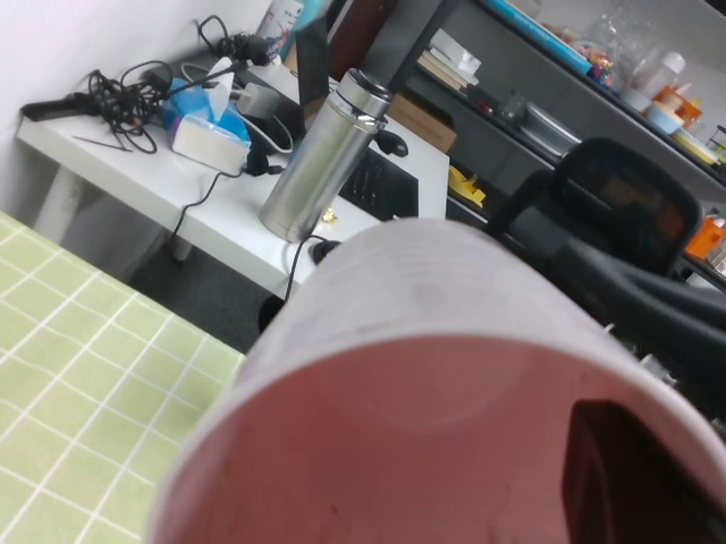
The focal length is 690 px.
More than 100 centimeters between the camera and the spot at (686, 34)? Yep
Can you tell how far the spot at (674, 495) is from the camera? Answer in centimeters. 8.4 centimeters
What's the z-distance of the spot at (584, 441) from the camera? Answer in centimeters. 10.8 centimeters
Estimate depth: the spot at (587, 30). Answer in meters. 2.215 meters
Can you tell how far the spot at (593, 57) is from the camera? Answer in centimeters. 221.7 centimeters
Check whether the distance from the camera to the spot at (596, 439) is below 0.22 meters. Yep
